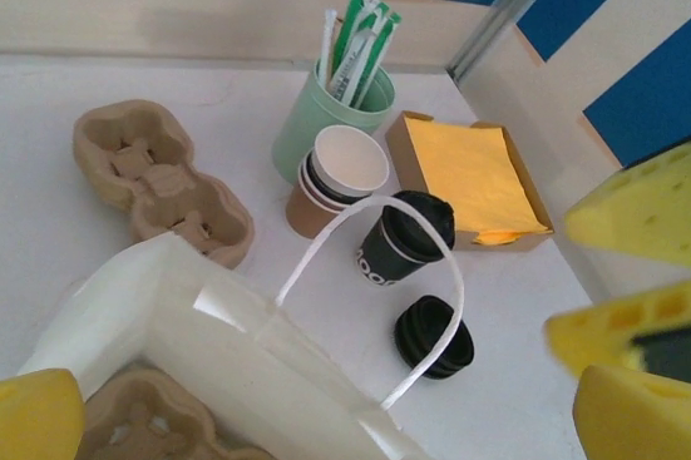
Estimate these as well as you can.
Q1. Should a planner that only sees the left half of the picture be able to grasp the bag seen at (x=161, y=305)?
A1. Yes.

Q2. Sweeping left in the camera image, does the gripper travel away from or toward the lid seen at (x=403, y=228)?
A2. Away from.

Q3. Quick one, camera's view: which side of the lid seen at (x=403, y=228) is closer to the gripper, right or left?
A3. Left.

